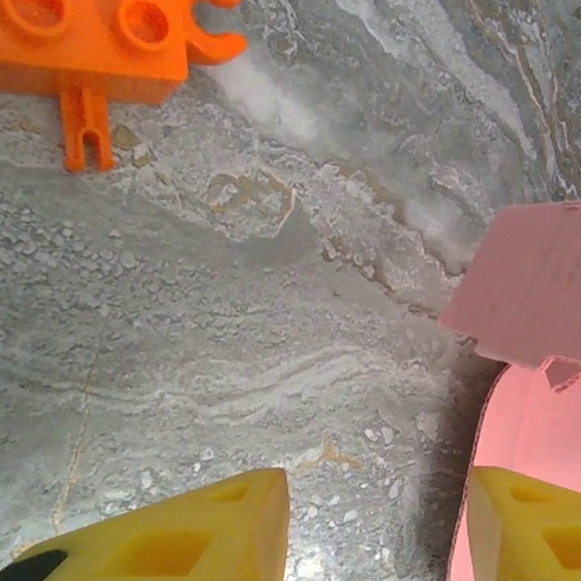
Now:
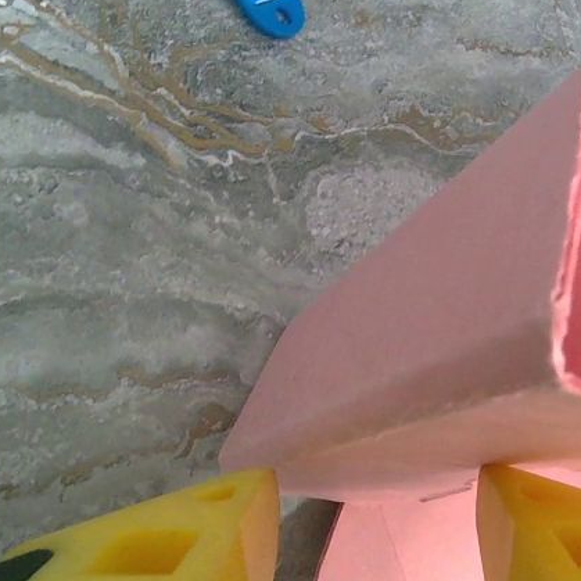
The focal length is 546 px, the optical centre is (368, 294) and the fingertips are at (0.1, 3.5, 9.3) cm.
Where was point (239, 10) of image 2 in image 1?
out of view
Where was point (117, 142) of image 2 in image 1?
[531, 136]
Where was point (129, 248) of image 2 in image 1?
[504, 201]
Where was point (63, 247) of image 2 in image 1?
[480, 176]
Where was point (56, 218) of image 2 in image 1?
[486, 157]
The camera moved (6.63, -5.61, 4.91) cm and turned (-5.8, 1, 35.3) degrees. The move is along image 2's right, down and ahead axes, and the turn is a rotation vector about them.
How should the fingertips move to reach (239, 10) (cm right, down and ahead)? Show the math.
In image 1: out of view, so can't triangulate
Depth by eye ~ 15.8 cm
Right of the camera = (x - centre x) * depth / focal length = (239 - 368) * 15.8 / 546 = -3.7 cm
Down from the camera = (y - centre y) * depth / focal length = (10 - 294) * 15.8 / 546 = -8.2 cm
From the fingertips = (right, down, depth) - fingertips = (-3.7, -8.2, 15.8) - (0.1, 3.5, 9.3) = (-3.8, -11.7, 6.5) cm
Would closing now pinch that exact spot? no
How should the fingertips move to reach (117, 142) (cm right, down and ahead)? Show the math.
In image 1: (531, 136)
Lens distortion: small
Without the rotation = (531, 136) rotated by (5.8, -1, -35.3) degrees = (385, 12)
Parallax in x = 385 - 117 = 268 px
Pixels from centre = 385 - 368 = 17 px
Depth = (focal length * move right - pixels from centre * move ahead) / parallax = (546 * 6.63 - 17 * 4.91) / 268 = (3619.98 - 83.47) / 268 = 3536.51 / 268 = 13.2 cm
Right of the camera = (x - centre x) * depth / focal length = (117 - 368) * 13.2 / 546 = -6.1 cm
Down from the camera = (y - centre y) * depth / focal length = (142 - 294) * 13.2 / 546 = -3.7 cm
From the fingertips = (right, down, depth) - fingertips = (-6.1, -3.7, 13.2) - (0.1, 3.5, 9.3) = (-6.2, -7.2, 3.9) cm
Would closing now pinch that exact spot? no
